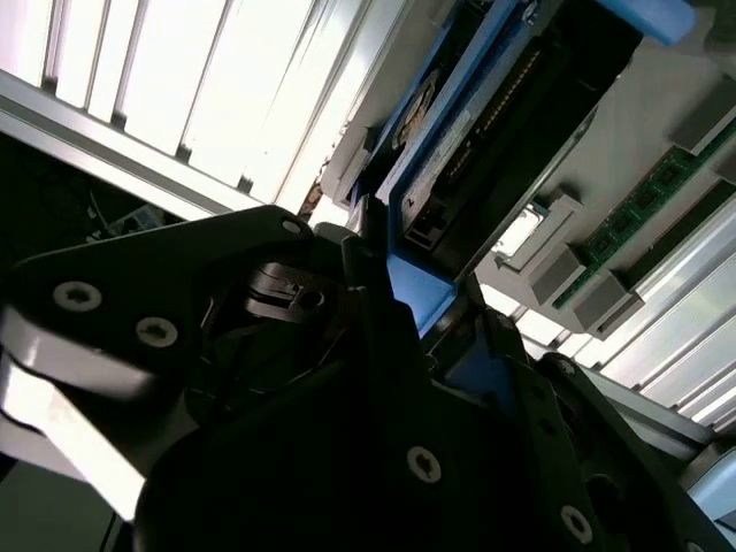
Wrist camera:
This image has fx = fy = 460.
**Which is the closer of the two, the point at 267,312 or the point at 704,192?**
the point at 267,312

**In terms of depth, which comes first from the camera: the point at 192,37 or the point at 562,105?**
the point at 562,105

**What's the z-distance of the point at 574,478 from the camera? No need to be exact.**
8 centimetres

